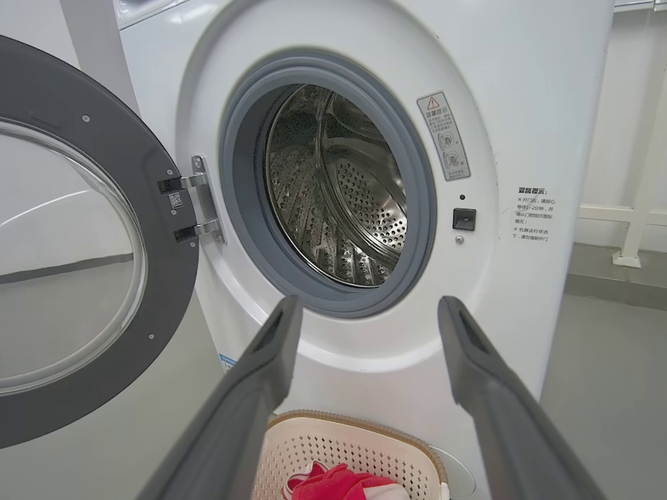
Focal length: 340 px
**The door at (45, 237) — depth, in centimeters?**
The camera is 43.0cm from the door at (45, 237).

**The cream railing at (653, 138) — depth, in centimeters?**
The camera is 85.2cm from the cream railing at (653, 138).

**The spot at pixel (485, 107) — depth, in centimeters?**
The camera is 27.9cm from the spot at pixel (485, 107).

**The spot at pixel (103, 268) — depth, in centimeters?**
The camera is 47.3cm from the spot at pixel (103, 268).

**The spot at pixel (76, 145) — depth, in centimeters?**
The camera is 43.4cm from the spot at pixel (76, 145).

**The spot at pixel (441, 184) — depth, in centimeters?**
The camera is 33.9cm from the spot at pixel (441, 184).

